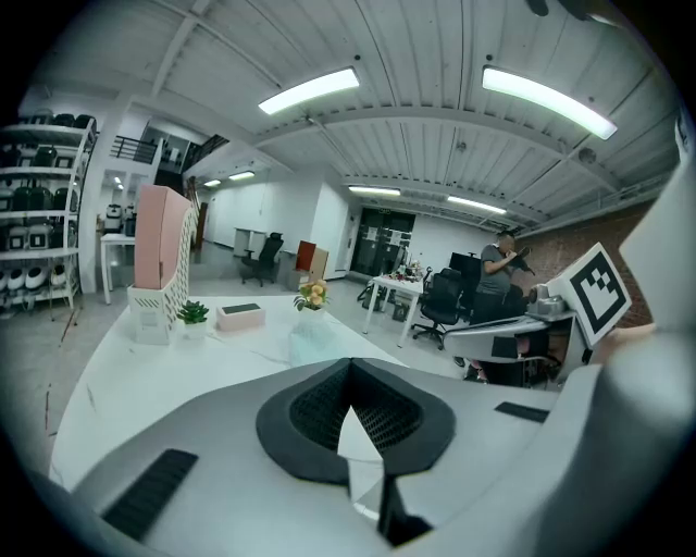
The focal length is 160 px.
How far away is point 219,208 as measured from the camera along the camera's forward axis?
414.1 centimetres

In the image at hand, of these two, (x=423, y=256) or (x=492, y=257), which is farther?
(x=423, y=256)

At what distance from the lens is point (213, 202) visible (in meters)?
4.212

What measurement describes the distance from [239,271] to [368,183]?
3432mm

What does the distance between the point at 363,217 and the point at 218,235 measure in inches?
180.45

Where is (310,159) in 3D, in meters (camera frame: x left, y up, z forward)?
(0.841, 2.596, 3.086)

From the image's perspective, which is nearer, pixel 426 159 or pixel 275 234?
pixel 426 159

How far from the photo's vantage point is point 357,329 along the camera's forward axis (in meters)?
2.182

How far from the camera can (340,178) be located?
12.231 ft

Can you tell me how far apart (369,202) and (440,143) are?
116.17 inches

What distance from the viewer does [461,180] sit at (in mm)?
2490

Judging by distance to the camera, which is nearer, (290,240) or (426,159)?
(426,159)

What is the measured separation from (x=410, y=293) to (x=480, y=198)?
9.122 feet

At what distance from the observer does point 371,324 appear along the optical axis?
240.3 centimetres

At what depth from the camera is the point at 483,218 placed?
3.320 m

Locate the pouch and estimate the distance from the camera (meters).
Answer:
[317, 339], 0.390 meters

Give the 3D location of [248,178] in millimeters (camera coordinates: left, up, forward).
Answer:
(2818, 2782, 3776)

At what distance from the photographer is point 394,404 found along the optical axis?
62 millimetres
